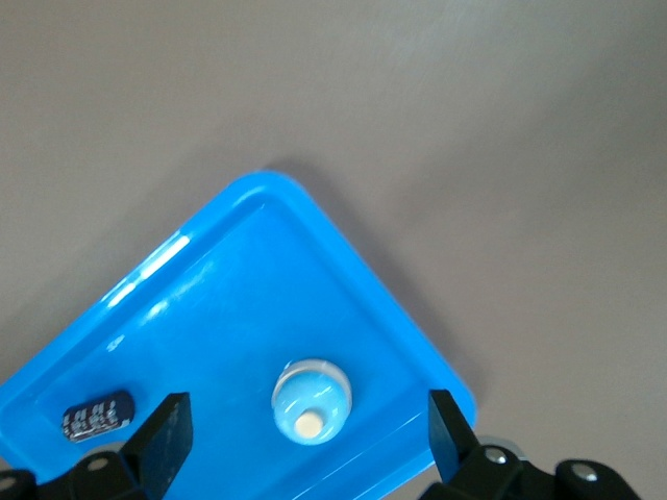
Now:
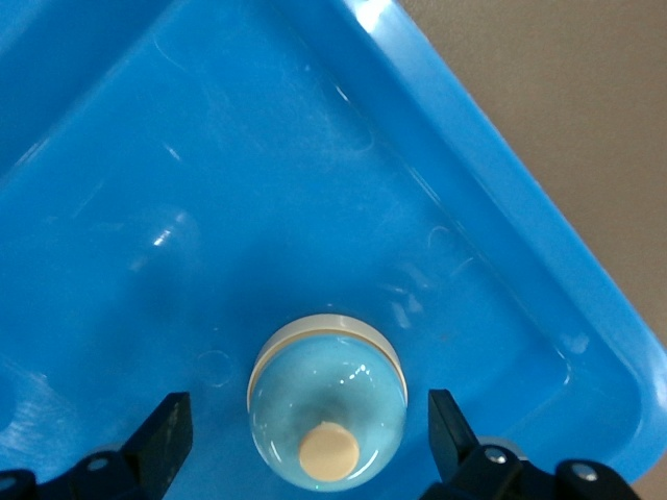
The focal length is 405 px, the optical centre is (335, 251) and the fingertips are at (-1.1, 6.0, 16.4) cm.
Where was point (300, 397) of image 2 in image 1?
[298, 399]
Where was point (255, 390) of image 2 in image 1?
[278, 395]
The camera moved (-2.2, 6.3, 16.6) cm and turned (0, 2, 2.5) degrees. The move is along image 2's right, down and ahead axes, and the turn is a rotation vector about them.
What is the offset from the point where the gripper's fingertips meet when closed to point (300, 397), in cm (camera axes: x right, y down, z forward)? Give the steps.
In image 1: (298, 399)
Lens distortion: small
With the camera's turn undone = (298, 399) rotated by (0, -2, -2.5) degrees = (290, 401)
Disparity in x = 290 - 300 = -10 px
Pixels from centre = 290 - 335 = -45 px
Depth = (focal length * move right - pixels from centre * move ahead) / disparity = (405 * (-2.2) - (-45) * 16.6) / (-10) = (-891 - (-747)) / (-10) = -144 / (-10) = 14.4 cm
Right of the camera = (x - centre x) * depth / focal length = (300 - 335) * 14.4 / 405 = -1.2 cm
Down from the camera = (y - centre y) * depth / focal length = (397 - 251) * 14.4 / 405 = 5.2 cm
From the fingertips = (right, down, depth) - fingertips = (-1.2, 5.2, 14.4) - (-1.1, 6.0, 16.4) = (-0.1, -0.8, -2.0) cm
Would closing now pinch that exact spot? yes
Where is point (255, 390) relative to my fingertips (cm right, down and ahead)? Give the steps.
In image 1: (278, 395)
Lens distortion: small, but the shift is too small to rely on once the turn is undone
Depth by eye ~ 14.7 cm
Right of the camera = (x - centre x) * depth / focal length = (255 - 335) * 14.7 / 405 = -2.9 cm
Down from the camera = (y - centre y) * depth / focal length = (390 - 251) * 14.7 / 405 = 5.0 cm
From the fingertips = (right, down, depth) - fingertips = (-2.9, 5.0, 14.7) - (-1.1, 6.0, 16.4) = (-1.8, -1.0, -1.7) cm
Would closing now pinch that exact spot? maybe
